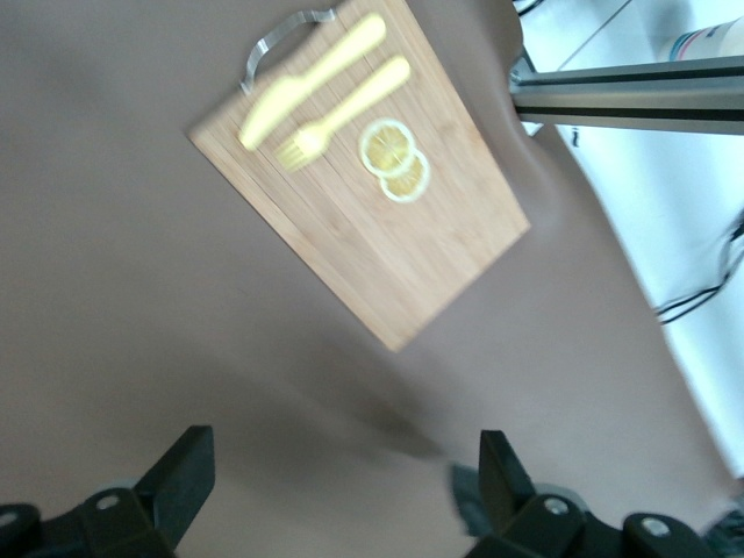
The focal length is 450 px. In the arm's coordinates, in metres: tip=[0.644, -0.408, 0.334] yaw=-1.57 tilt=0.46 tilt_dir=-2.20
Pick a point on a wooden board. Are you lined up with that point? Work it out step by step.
Wooden board: pixel (396, 260)
Spot straight below the gripper: (242, 242)
Error right in the image ≈ 0.167 m
Error up in the image ≈ -0.038 m
Image right, in the arm's axes = (cos(yaw), sin(yaw)) = (cos(-1.57), sin(-1.57)) = (0.001, -1.000)
Image up, in the arm's axes = (-sin(yaw), cos(yaw)) = (1.000, 0.001)
Move = error right · image right + error up · image up = 0.167 · (0.001, -1.000) + (-0.038) · (1.000, 0.001) = (-0.038, -0.167) m
Goal = tip + move = (0.644, -0.408) + (-0.038, -0.167) = (0.606, -0.575) m
Length of the move = √((-0.038)² + (-0.167)²) = 0.171 m
Lined up (within 0.02 m)? 0.171 ≥ 0.02, so no
